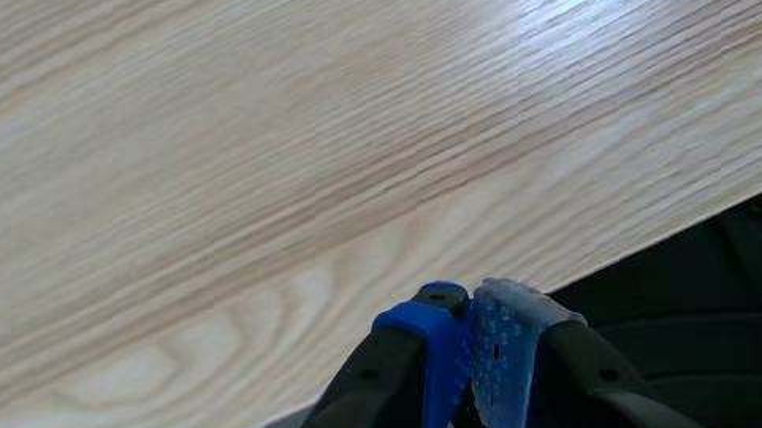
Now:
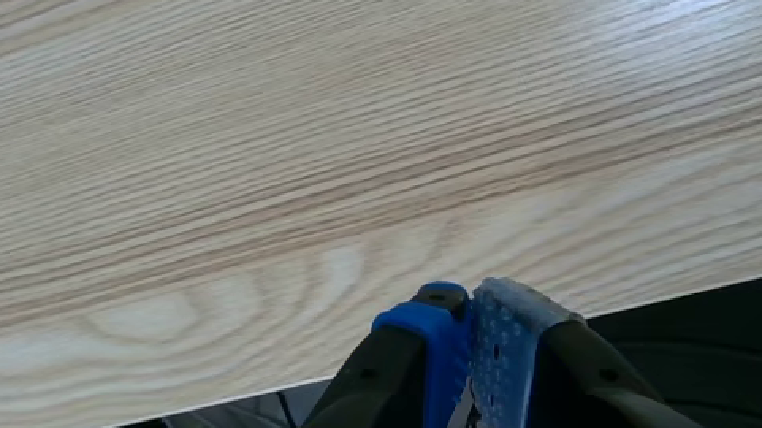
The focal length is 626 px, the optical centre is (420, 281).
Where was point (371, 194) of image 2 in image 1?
[329, 212]
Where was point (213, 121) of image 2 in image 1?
[160, 172]
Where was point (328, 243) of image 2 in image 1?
[296, 267]
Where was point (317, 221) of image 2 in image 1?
[281, 248]
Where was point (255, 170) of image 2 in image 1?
[211, 211]
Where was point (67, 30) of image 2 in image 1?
out of view
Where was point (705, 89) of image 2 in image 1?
[616, 62]
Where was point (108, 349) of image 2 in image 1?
[88, 418]
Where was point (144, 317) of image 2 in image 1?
[121, 378]
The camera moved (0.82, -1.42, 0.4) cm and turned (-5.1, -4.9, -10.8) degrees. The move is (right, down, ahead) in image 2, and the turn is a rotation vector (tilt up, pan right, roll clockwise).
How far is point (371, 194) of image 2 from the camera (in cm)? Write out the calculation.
Same point in image 1: (329, 212)
Lens distortion: small
With the camera's turn undone = (329, 212) rotated by (5.1, 4.9, 10.8) degrees = (402, 145)
Disparity in y = 145 - 194 = -49 px
Pixels from centre = 145 - 281 = -136 px
Depth = (focal length * move down - pixels from centre * move ahead) / disparity = (626 * (-1.42) - (-136) * 0.4) / (-49) = (-888.92 - (-54.4)) / (-49) = -834.52 / (-49) = 17.0 cm
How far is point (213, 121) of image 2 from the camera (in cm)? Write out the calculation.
Same point in image 1: (160, 172)
Lens distortion: small
With the camera's turn undone = (160, 172) rotated by (5.1, 4.9, 10.8) degrees = (245, 76)
Disparity in y = 76 - 121 = -45 px
Pixels from centre = 76 - 281 = -205 px
Depth = (focal length * move down - pixels from centre * move ahead) / disparity = (626 * (-1.42) - (-205) * 0.4) / (-45) = (-888.92 - (-82)) / (-45) = -806.92 / (-45) = 17.9 cm
